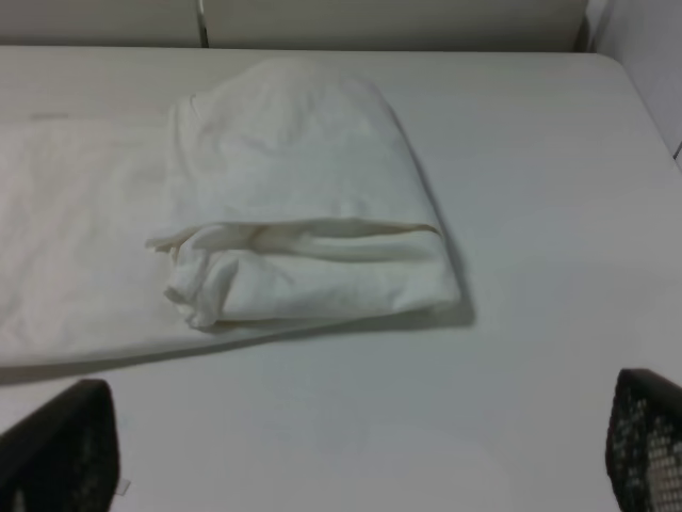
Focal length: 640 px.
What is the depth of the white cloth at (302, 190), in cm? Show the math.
Physical size ≈ 20.3 cm
Edges: (165, 210), (418, 175)
Size in the image = sqrt((418 - 165)^2 + (210 - 175)^2) = 255 px
Distance = focal length * physical size / size in the image = 640 * 20.3 / 255 = 50.9 cm
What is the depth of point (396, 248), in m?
0.464
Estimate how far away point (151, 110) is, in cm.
58.6
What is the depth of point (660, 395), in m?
0.105
